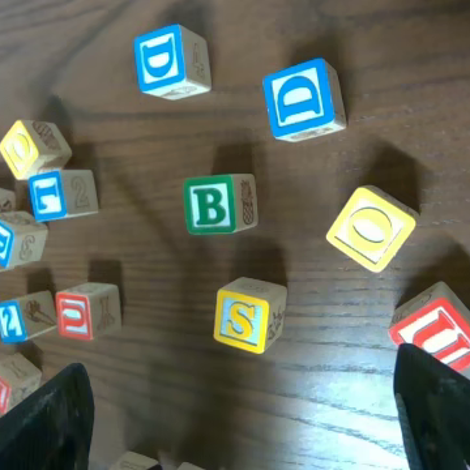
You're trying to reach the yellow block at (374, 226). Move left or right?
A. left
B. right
B
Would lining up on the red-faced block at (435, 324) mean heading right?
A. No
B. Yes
B
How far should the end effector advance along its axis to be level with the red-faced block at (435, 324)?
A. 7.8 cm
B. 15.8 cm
A
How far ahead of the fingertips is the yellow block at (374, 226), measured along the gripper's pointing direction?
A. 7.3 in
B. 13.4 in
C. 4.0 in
C
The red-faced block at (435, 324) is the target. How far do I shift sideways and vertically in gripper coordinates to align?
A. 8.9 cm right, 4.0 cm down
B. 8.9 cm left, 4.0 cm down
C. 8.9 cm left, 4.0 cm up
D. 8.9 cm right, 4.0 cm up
A
